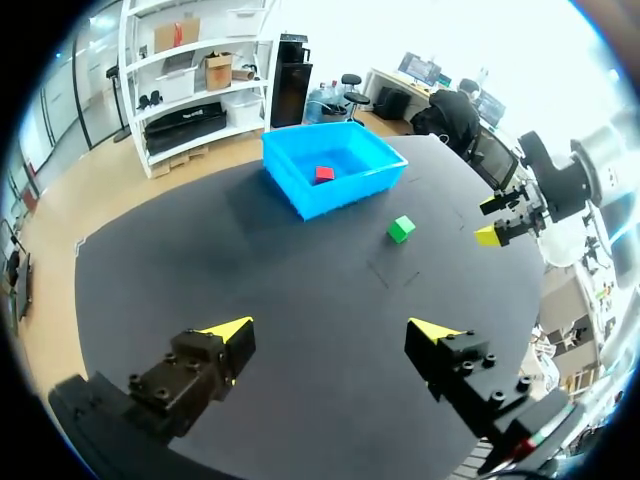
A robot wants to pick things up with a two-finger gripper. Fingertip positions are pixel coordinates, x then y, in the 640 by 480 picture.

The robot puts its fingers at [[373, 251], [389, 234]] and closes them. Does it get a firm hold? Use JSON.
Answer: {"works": false, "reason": "misses"}

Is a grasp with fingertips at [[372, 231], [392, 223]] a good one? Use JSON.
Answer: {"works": false, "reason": "finger_hits_object"}

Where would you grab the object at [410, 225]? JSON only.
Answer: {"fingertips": [[379, 226], [417, 241]]}

